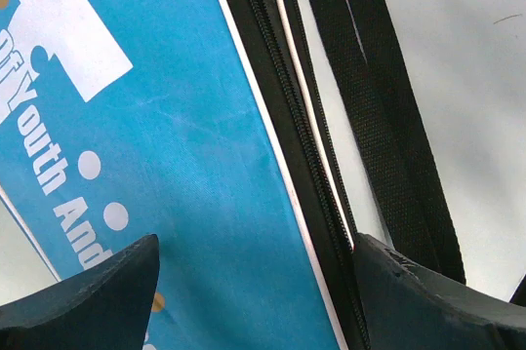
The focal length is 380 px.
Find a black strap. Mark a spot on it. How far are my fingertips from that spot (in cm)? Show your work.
Where the fingertips would meet: pixel (255, 239), depth ≈ 14.9 cm
Black strap: pixel (370, 70), depth ≈ 20.5 cm
Forward = object depth - fingertip depth = 20.5 - 14.9 = 5.6 cm
Right of the fingertips ≈ 6.2 cm
Down from the fingertips ≈ -8.5 cm
Total distance = √(forward² + right² + down²) = √(5.6² + 6.2² + (-8.5)²) = 11.9 cm
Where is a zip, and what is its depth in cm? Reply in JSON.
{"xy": [338, 231], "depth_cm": 13.8}
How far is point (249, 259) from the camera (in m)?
0.136
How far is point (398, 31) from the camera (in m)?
0.207
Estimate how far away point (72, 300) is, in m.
0.083
